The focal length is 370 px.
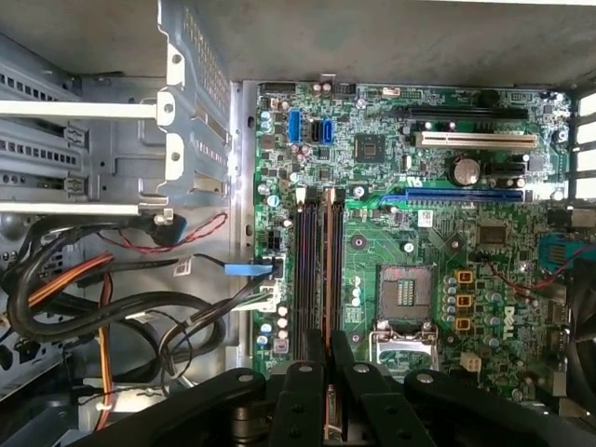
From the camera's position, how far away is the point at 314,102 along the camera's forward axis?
27.7cm

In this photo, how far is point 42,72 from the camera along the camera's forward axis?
23.7 centimetres

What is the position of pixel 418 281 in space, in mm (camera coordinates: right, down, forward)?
(93, 42, 285)

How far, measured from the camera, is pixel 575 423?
26.2 centimetres

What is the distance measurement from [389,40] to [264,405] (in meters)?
0.20

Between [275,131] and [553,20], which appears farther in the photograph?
[275,131]

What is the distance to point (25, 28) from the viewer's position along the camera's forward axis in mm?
197

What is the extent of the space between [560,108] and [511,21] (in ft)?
0.43

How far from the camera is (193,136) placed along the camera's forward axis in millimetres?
179

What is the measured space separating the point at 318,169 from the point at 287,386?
0.20 metres

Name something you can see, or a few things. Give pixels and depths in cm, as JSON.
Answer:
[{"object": "ram", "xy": [328, 270], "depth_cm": 27.8}, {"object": "CPU socket", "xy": [404, 293], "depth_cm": 28.6}]

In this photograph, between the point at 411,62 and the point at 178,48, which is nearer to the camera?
the point at 178,48

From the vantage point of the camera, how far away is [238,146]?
28.8cm

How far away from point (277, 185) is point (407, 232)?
0.11m

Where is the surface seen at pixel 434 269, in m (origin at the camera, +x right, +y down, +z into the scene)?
(0.105, 0.033, 0.284)

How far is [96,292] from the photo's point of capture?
0.30 meters

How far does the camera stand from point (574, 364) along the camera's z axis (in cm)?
23.6

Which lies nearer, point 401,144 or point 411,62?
point 411,62
